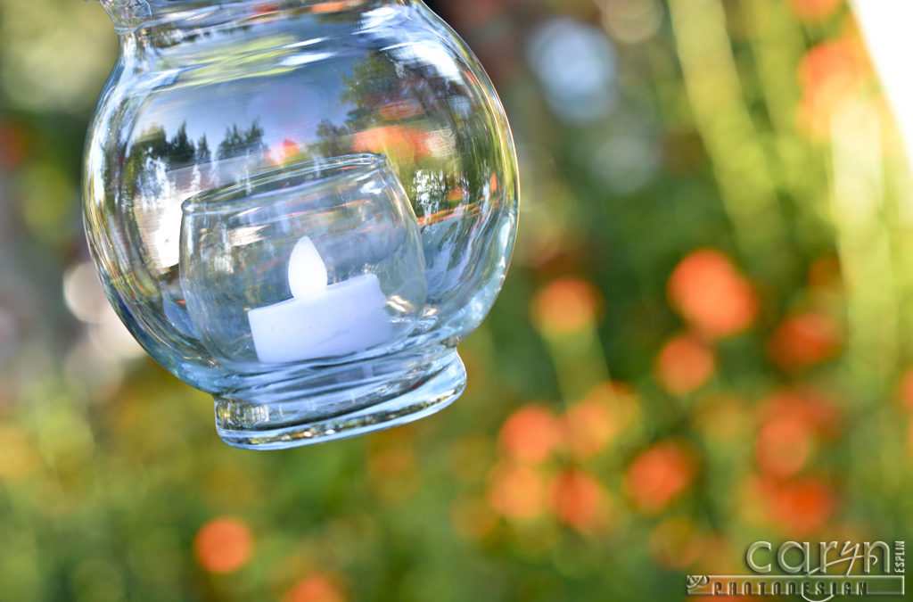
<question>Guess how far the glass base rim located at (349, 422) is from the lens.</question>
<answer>Approximately 14.9 inches.</answer>
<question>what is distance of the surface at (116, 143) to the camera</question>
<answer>Roughly 15.5 inches.</answer>
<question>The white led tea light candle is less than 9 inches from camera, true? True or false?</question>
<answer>False</answer>
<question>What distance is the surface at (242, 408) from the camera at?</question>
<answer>That's 15.7 inches.</answer>
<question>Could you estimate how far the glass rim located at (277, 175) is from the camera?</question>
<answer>I'd say 15.5 inches.</answer>
